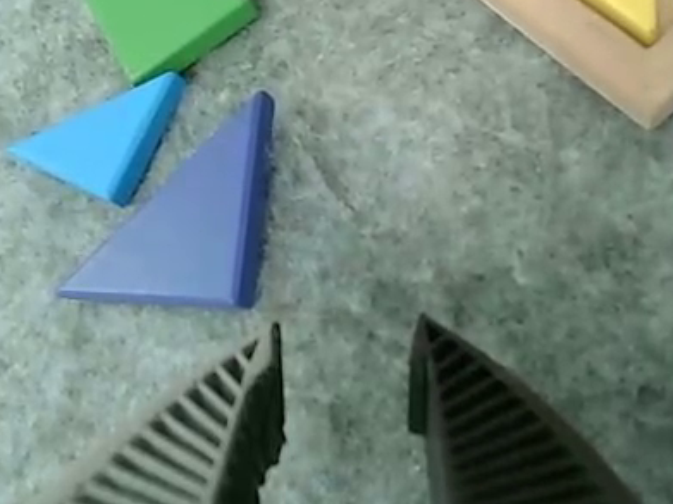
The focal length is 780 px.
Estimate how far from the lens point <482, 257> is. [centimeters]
approx. 15 cm
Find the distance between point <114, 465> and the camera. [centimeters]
approx. 10 cm
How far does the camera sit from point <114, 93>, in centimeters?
approx. 19 cm
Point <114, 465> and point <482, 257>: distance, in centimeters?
approx. 8 cm
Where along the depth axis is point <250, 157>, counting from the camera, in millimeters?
approx. 162 mm
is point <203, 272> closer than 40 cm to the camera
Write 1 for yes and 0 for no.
1
